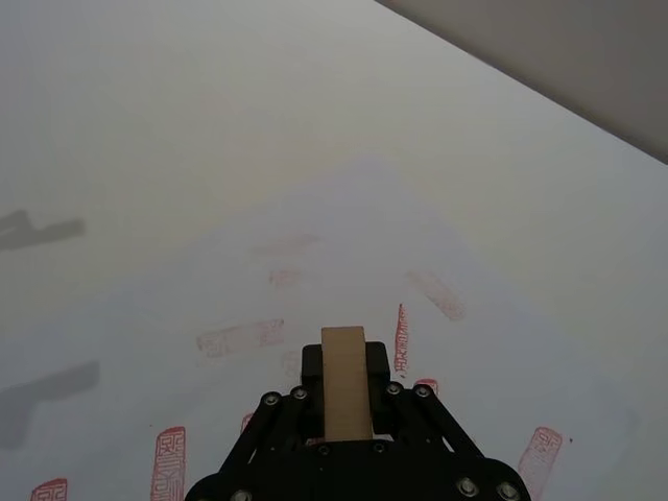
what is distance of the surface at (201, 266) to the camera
8.8 inches

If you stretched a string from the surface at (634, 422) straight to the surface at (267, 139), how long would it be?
10.2 inches

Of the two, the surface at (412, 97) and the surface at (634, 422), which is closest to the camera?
The surface at (634, 422)

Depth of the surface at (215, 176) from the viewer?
10.1 inches

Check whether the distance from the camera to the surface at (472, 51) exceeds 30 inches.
No

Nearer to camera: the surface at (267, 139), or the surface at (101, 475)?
The surface at (101, 475)

